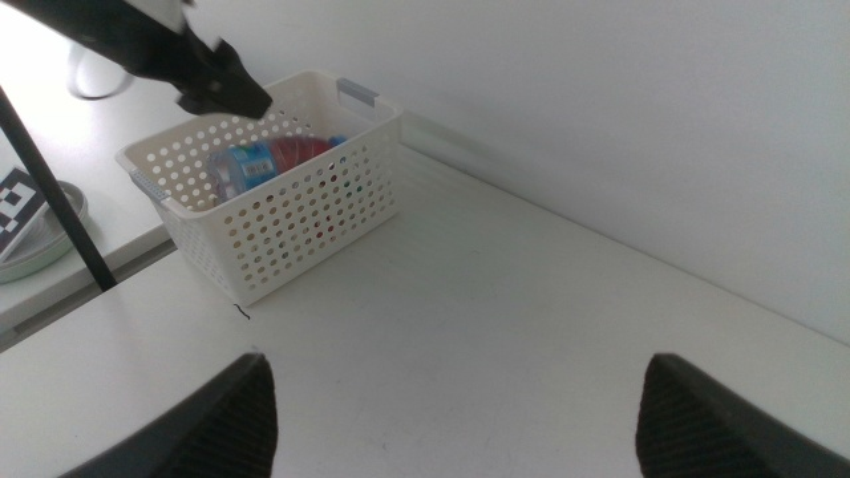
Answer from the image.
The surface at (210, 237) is 0.115 metres above the tabletop.
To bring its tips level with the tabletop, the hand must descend 0.364 metres.
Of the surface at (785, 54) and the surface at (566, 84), the surface at (566, 84) is lower.
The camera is 0.466 metres above the tabletop.
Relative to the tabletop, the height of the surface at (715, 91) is 0.209 metres.
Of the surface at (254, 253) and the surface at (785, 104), the surface at (254, 253) is lower.
